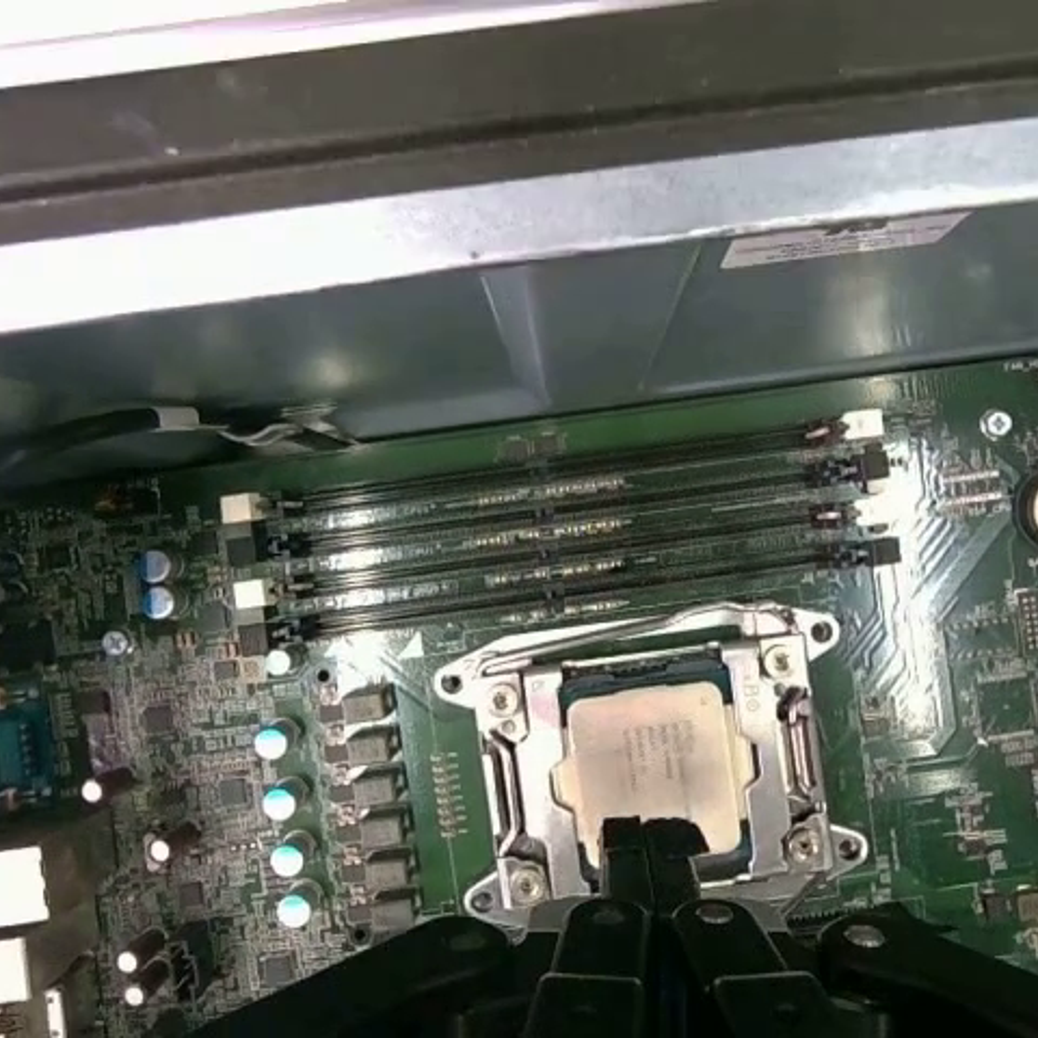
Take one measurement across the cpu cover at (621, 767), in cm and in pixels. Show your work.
Real size: about 8.2 cm
Edge pixels: (487, 785), (817, 743)
Apparent size = sqrt((817 - 487)^2 + (785 - 743)^2) = 333 px
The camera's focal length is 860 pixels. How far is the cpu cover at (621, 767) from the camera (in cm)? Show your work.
Depth = focal length * real size / apparent size = 860 * 8.2 / 333 = 21.2 cm
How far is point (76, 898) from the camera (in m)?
0.20
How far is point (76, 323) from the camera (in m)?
0.07
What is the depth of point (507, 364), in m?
0.17
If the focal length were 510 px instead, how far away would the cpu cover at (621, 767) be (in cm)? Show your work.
Depth = focal length * real size / apparent size = 510 * 8.2 / 333 = 12.6 cm
